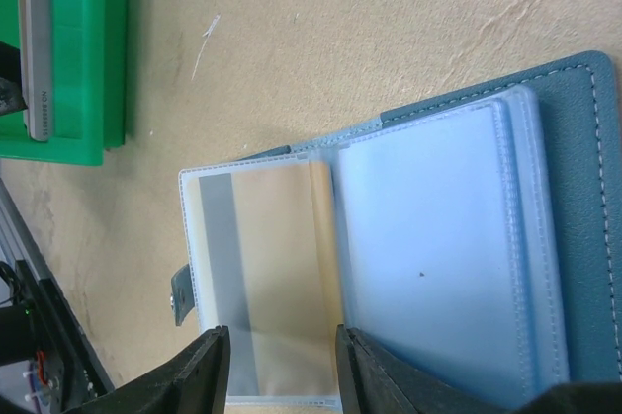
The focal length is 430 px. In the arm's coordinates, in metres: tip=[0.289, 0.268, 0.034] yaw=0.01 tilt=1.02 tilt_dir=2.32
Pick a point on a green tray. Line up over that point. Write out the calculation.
Green tray: pixel (88, 43)
Spot straight below the gripper: (290, 317)
Error right in the picture ≈ -0.148 m
Error up in the picture ≈ 0.121 m
Picture right, in the arm's axes = (cos(yaw), sin(yaw)) = (cos(0.01), sin(0.01)) = (1.000, 0.010)
Picture up, in the arm's axes = (-sin(yaw), cos(yaw)) = (-0.010, 1.000)
Move = error right × picture right + error up × picture up = -0.148 × (1.000, 0.010) + 0.121 × (-0.010, 1.000) = (-0.149, 0.120) m
Goal = tip + move = (0.289, 0.268) + (-0.149, 0.120) = (0.140, 0.388) m
Length of the move = √((-0.149)² + 0.120²) = 0.191 m
Lined up before the move (within 0.02 m)? 0.191 ≥ 0.02, so no
